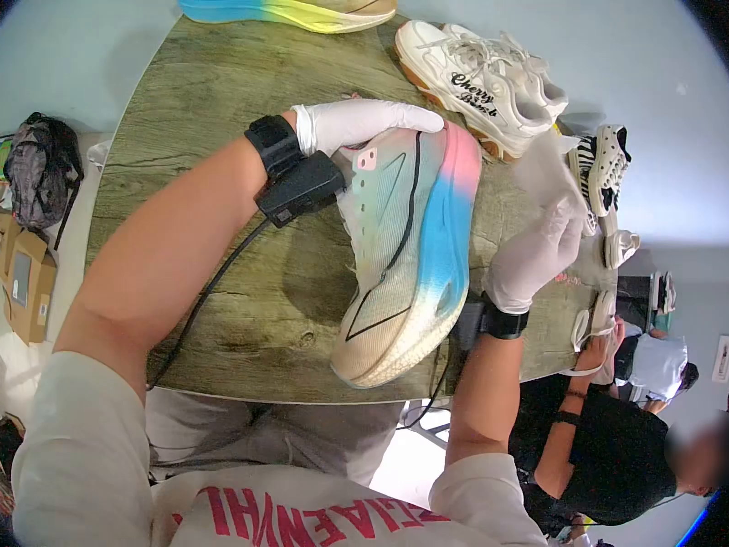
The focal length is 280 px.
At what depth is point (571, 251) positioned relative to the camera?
0.228 m

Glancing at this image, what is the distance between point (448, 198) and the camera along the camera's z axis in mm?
245

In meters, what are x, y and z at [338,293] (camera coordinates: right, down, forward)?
(-0.028, 0.020, 0.294)

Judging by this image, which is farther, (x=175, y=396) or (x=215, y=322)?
(x=175, y=396)

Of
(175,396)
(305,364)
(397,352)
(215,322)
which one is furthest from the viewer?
(175,396)

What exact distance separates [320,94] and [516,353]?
38.8 centimetres

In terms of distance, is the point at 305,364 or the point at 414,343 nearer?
the point at 414,343

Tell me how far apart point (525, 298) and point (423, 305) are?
0.145 meters

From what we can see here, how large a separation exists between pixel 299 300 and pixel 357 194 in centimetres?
12.3

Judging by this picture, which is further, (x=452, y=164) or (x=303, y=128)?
(x=452, y=164)

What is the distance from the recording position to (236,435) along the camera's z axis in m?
0.341

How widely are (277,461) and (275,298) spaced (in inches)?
11.30

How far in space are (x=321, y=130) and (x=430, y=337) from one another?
0.189 meters

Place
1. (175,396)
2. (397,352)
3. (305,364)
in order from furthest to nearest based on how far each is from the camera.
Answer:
(175,396)
(305,364)
(397,352)

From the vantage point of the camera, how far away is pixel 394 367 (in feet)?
0.639

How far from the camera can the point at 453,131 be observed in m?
0.258

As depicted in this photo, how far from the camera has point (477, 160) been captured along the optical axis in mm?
259

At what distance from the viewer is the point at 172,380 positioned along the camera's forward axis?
8.75 inches

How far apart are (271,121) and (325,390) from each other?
0.901 feet

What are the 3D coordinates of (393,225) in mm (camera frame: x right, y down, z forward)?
(23, -37, 214)

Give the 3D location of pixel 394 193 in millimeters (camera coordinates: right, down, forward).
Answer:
(24, -64, 218)

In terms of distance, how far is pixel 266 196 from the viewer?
0.709 feet

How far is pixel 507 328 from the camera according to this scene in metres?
0.280
